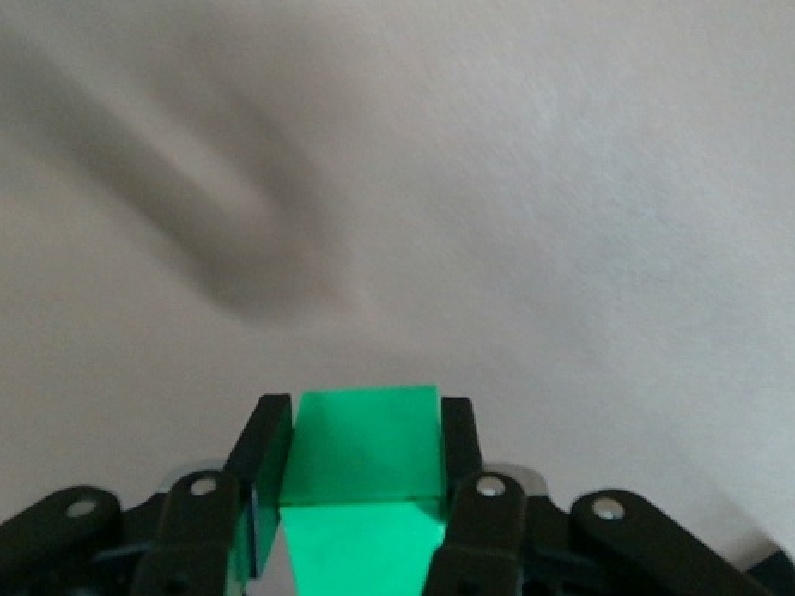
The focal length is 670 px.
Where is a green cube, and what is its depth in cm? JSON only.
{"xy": [361, 497], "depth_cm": 12.5}
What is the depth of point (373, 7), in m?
0.148
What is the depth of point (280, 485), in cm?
13.9
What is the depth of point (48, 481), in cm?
19.7
